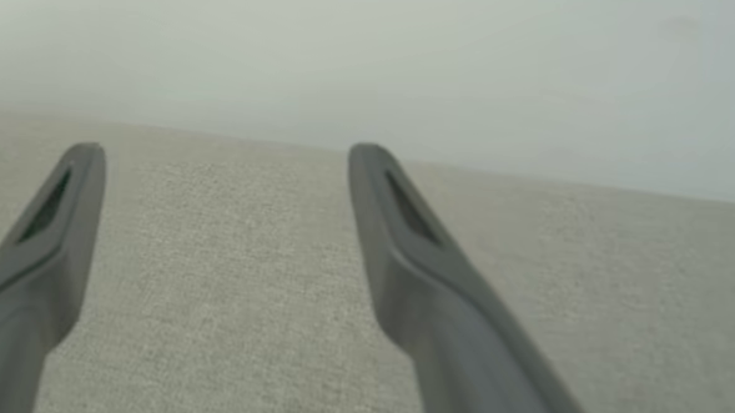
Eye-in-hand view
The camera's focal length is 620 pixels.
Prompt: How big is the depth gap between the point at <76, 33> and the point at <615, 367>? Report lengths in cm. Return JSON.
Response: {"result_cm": 28.8}

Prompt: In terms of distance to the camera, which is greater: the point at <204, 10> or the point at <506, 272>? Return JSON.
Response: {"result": "point at <204, 10>"}

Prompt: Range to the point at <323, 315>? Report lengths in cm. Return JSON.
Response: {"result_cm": 30.8}

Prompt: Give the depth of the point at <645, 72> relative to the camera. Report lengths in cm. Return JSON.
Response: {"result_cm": 58.3}

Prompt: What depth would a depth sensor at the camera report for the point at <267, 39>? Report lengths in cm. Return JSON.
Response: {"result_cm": 58.8}

